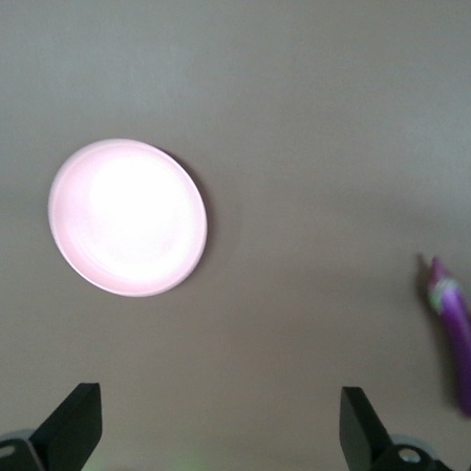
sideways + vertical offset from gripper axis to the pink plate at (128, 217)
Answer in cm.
It's 14.4 centimetres to the left and 8.0 centimetres up in the gripper's frame.
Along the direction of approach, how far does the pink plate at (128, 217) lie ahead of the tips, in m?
Something like 0.372 metres.
